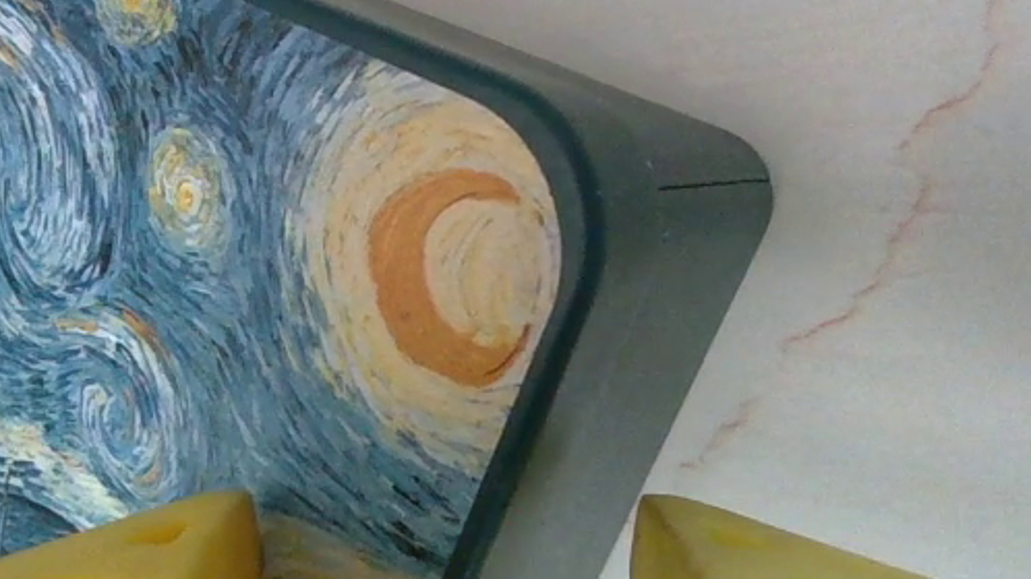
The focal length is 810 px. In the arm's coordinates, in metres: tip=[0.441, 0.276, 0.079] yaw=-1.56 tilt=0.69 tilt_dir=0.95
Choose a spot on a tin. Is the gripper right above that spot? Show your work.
Tin: at (170, 224)
Spot straight below the gripper: (446, 535)
Offset right in the image ≈ -0.031 m
Offset up in the image ≈ 0.036 m
Image right, in the arm's axes = (cos(yaw), sin(yaw)) = (cos(-1.56), sin(-1.56)) = (0.011, -1.000)
Image up, in the arm's axes = (-sin(yaw), cos(yaw)) = (1.000, 0.011)
Move = offset right × image right + offset up × image up = -0.031 × (0.011, -1.000) + 0.036 × (1.000, 0.011) = (0.036, 0.031) m
Target = tip + move = (0.441, 0.276) + (0.036, 0.031) = (0.477, 0.307) m
Length of the move = √(0.036² + 0.031²) = 0.048 m
Lined up (within 0.02 m)? 0.048 ≥ 0.02, so no
